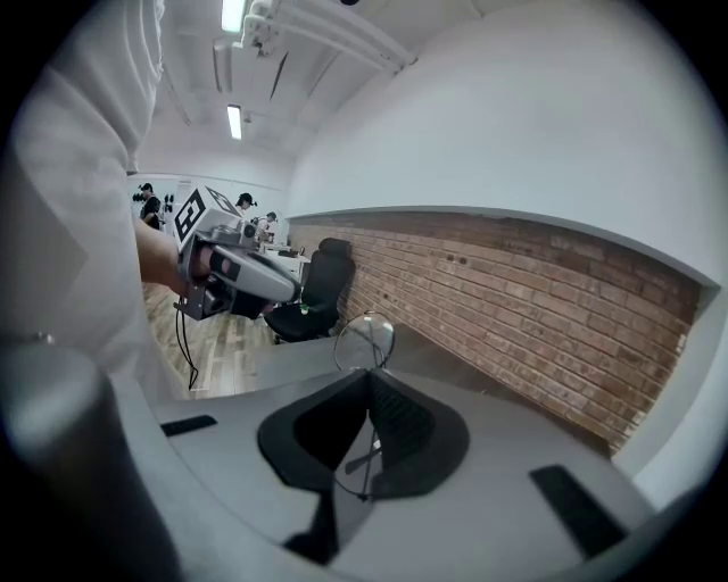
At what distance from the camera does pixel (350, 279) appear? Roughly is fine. Estimated at 1.6m.
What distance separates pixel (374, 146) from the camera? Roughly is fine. Close to 1.2m.
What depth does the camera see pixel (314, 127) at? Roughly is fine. 2.6m or so.
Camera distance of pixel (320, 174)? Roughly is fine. The depth is 2.1m.
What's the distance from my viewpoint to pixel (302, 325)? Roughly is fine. Roughly 1.4m from the viewpoint.
